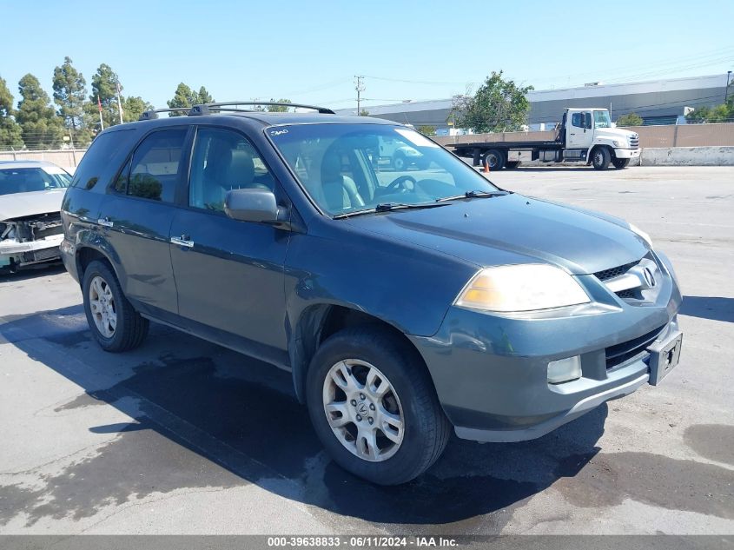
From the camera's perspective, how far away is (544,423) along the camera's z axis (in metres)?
2.68

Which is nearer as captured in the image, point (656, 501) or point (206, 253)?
point (656, 501)

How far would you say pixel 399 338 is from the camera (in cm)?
295

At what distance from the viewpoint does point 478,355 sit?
2.61m

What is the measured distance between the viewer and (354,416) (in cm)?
314

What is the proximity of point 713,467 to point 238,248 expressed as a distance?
294cm

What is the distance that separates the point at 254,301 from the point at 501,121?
52.0 meters

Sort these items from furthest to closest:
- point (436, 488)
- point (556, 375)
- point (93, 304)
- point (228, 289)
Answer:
point (93, 304)
point (228, 289)
point (436, 488)
point (556, 375)

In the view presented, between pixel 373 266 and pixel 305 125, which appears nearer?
pixel 373 266

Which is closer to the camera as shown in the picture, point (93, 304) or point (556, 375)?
point (556, 375)

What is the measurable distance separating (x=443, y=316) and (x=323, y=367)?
0.83 meters

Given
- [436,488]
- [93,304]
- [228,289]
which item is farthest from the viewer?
[93,304]

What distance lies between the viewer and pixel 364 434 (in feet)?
10.3

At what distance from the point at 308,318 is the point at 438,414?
916mm

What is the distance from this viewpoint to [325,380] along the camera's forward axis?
3.22 m

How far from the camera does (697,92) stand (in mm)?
65062

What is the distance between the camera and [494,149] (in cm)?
3033

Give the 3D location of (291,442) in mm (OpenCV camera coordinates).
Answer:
(-464, 1030, 3643)

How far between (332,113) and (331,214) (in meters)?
1.74

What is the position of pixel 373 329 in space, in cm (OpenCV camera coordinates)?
(4, 28, 301)

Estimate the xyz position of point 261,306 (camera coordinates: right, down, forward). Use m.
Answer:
(-0.63, 0.19, 3.58)

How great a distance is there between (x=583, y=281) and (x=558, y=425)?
2.24 ft

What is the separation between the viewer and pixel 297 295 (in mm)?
3279
